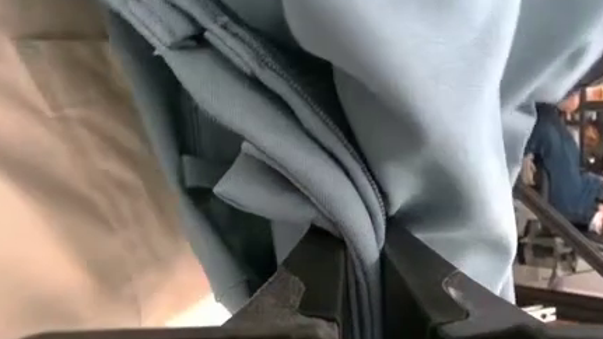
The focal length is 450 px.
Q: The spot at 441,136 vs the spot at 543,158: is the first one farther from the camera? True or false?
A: false
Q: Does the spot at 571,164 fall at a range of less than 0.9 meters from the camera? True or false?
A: false
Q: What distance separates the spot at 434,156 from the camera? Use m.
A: 0.095
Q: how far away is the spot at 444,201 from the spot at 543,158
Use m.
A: 2.563
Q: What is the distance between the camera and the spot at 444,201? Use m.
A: 0.103
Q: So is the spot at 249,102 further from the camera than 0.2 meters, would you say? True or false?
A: false
